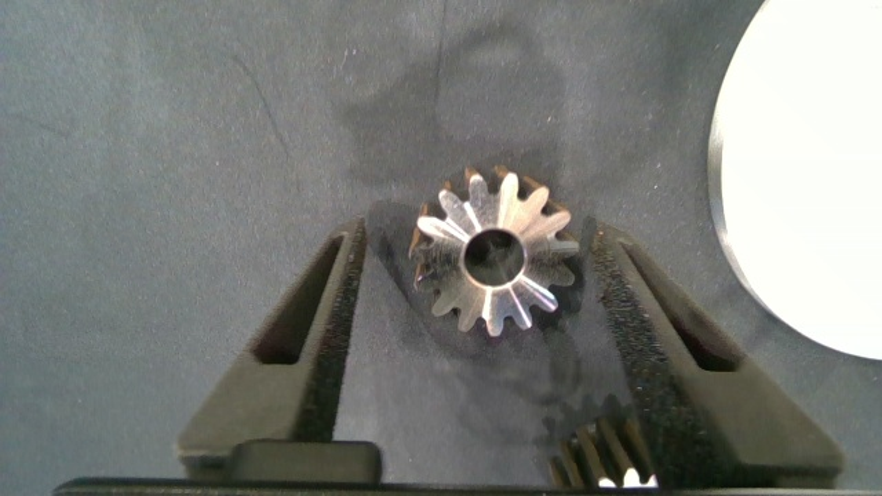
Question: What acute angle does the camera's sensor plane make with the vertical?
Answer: 74 deg

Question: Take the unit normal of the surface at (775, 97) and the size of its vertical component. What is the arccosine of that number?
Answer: 1 deg

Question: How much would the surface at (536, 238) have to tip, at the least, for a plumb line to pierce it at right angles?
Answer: 7 deg

